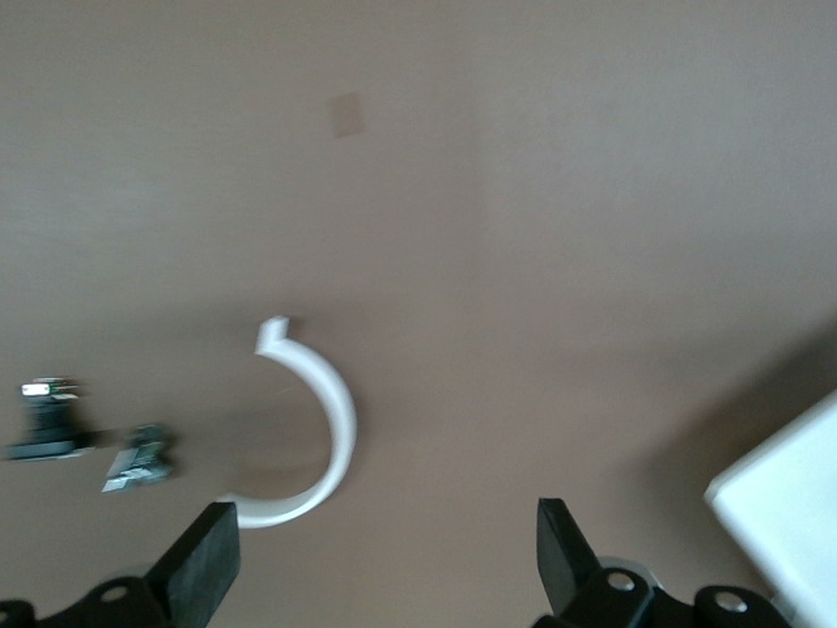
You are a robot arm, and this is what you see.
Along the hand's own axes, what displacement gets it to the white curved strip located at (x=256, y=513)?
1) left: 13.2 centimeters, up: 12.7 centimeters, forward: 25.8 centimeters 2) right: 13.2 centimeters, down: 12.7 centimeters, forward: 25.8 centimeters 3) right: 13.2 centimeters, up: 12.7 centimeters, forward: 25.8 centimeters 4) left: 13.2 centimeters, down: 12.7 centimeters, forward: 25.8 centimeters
4
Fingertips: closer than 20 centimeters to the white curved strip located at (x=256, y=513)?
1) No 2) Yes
1
